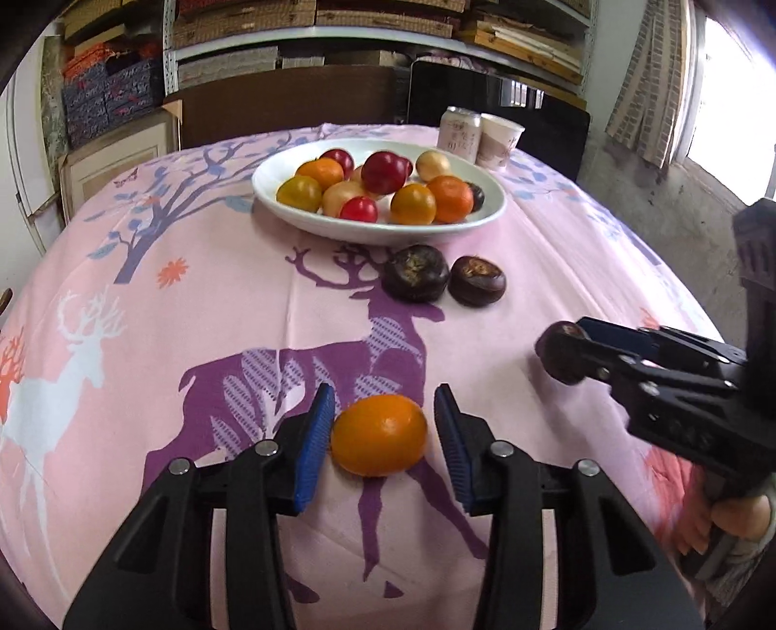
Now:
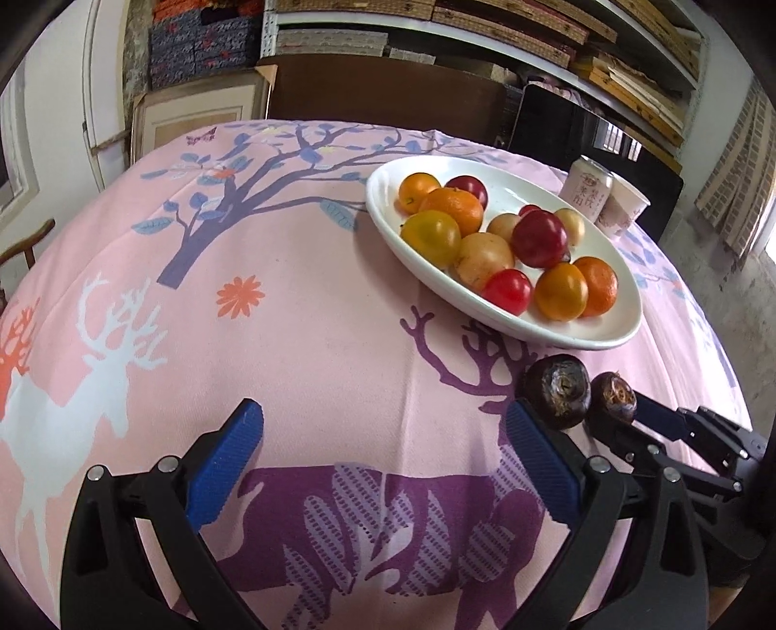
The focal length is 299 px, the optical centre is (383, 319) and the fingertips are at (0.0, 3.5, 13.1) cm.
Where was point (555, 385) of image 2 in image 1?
[408, 264]
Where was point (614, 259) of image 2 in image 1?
[478, 177]
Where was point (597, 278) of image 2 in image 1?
[448, 189]
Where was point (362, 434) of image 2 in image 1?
[260, 329]
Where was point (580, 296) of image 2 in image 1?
[426, 202]
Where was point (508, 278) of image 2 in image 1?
[354, 203]
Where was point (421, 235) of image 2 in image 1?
[289, 195]
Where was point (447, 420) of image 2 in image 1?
[323, 309]
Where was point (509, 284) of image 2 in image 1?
[355, 206]
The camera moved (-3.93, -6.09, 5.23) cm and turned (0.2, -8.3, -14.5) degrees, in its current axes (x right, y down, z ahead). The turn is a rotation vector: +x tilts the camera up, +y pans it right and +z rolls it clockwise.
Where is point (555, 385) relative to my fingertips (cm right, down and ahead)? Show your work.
Same point in image 1: (408, 264)
Lens distortion: too large to triangulate
Depth by eye ≈ 13.6 cm
Right of the camera ≈ 9.1 cm
Down from the camera ≈ 3.5 cm
From the fingertips = (right, down, depth) - fingertips = (9.1, 3.5, 13.6) - (0.0, 3.5, 13.1) = (9.1, 0.0, 0.5) cm
Between the fingers? no
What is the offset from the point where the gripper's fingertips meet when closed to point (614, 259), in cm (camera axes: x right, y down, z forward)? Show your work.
Same point in image 1: (478, 177)
Lens distortion: large, but it mostly cancels out here
With the camera's turn undone = (478, 177) rotated by (-0.2, 8.3, 14.5) degrees = (563, 204)
Disparity in y = 204 - 259 = -55 px
Pixels from centre = 204 - 319 = -115 px
Depth = (focal length × move down - pixels from centre × move ahead) / disparity = (299 × (-6.09) - (-115) × 5.23) / (-55) = (-1820.91 - (-601.45)) / (-55) = -1219.46 / (-55) = 22.2 cm
Right of the camera ≈ 22.5 cm
Down from the camera ≈ -5.8 cm
From the fingertips = (right, down, depth) - fingertips = (22.5, -5.8, 22.2) - (0.0, 3.5, 13.1) = (22.5, -9.3, 9.1) cm
Between the fingers? no
